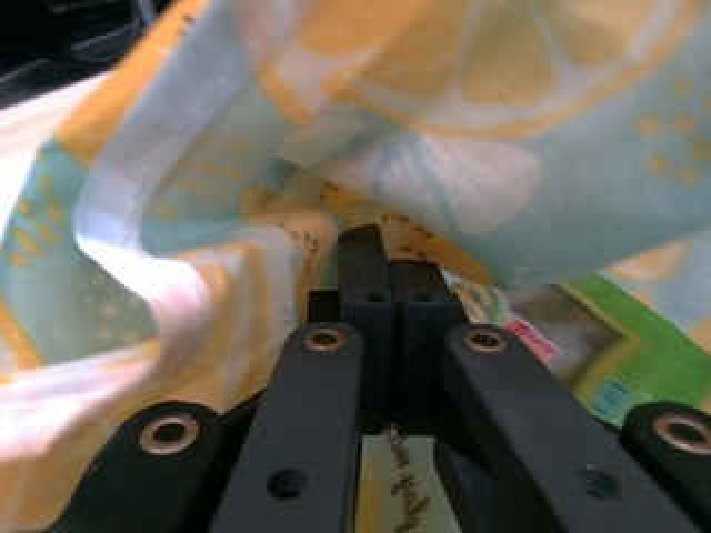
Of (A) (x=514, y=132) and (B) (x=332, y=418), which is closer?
(B) (x=332, y=418)

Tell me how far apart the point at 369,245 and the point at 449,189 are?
2.8 cm

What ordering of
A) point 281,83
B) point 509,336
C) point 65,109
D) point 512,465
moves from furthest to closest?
point 65,109 → point 281,83 → point 509,336 → point 512,465

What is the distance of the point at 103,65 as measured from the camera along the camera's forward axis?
4.781 feet

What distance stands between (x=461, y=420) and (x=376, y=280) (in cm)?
2.9

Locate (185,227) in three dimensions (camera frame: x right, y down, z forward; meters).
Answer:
(-0.041, -0.009, 0.114)

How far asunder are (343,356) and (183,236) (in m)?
0.06

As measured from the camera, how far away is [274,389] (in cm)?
6.5

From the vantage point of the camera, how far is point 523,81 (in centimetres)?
12.1

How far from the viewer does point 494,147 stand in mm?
124

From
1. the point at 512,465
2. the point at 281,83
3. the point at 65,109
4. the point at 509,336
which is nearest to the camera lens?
the point at 512,465

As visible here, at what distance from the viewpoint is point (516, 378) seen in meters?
0.07

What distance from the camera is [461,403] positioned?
0.07 meters

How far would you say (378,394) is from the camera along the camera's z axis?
0.281ft

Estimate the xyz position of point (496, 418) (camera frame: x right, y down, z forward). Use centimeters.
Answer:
(1.8, 1.9, 6.1)

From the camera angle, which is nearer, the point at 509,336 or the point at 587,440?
the point at 587,440

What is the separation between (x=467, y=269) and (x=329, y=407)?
3.00 inches

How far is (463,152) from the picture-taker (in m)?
0.12

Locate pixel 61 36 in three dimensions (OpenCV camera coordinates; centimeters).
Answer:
(-83.4, -65.2, 133.1)

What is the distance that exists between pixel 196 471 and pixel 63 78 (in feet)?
5.73

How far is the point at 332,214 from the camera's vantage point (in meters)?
0.12

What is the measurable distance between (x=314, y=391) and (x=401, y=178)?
68 millimetres

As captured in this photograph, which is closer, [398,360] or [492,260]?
[398,360]
